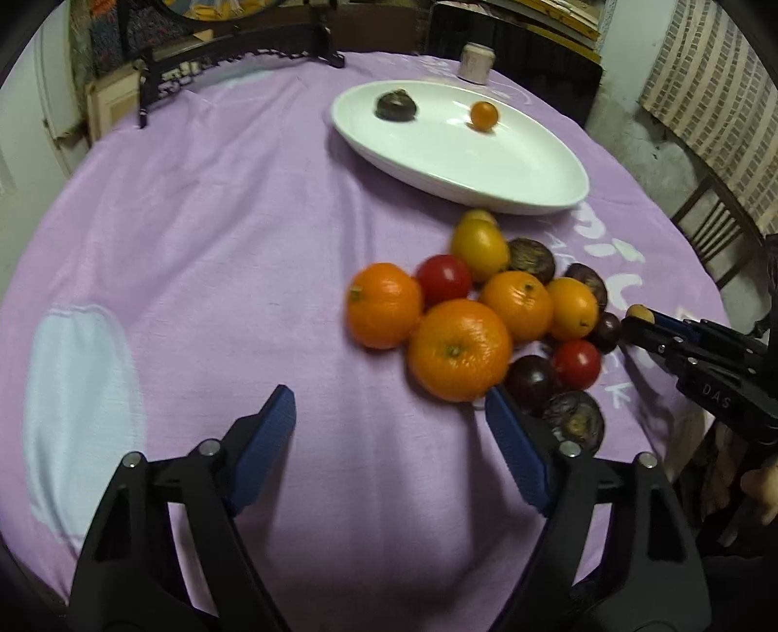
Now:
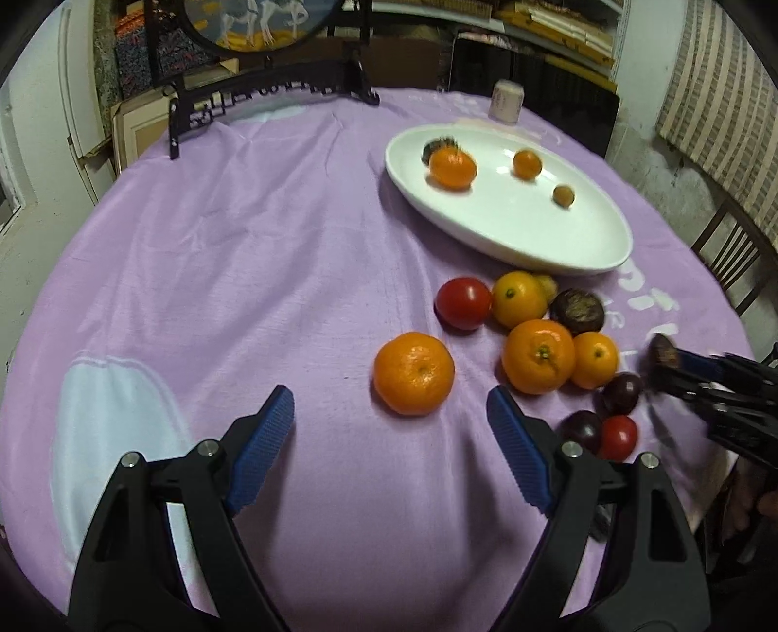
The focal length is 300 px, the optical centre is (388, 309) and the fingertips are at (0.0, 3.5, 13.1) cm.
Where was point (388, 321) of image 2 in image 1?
[320, 252]
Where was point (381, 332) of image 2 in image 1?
[312, 262]
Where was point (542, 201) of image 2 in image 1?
[498, 148]
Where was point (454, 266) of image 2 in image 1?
[395, 205]
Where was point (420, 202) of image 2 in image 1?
[364, 147]
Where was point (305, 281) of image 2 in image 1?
[244, 219]
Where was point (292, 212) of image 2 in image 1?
[242, 163]
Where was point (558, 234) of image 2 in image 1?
[510, 176]
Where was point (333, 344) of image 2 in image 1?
[265, 274]
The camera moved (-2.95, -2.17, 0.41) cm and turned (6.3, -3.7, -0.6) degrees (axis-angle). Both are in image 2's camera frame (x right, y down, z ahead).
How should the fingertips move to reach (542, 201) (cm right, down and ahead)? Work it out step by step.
Same point in image 1: (498, 148)
Lens distortion: too large to triangulate
Estimated depth ≈ 27.7 cm
Right of the camera ≈ 16.5 cm
Down from the camera ≈ -11.6 cm
Offset = (right, down, depth) - fingertips = (16.5, -11.6, 27.7) - (0.0, 3.5, 13.1) = (16.5, -15.1, 14.6) cm
Between the fingers? no
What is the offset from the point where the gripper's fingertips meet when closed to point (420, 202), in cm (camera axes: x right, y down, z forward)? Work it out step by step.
Same point in image 1: (364, 147)
Lens distortion: too large to triangulate
Estimated depth ≈ 19.6 cm
Right of the camera ≈ 2.2 cm
Down from the camera ≈ -7.3 cm
Offset = (right, down, depth) - fingertips = (2.2, -7.3, 19.6) - (0.0, 3.5, 13.1) = (2.2, -10.8, 6.5) cm
Between the fingers? no
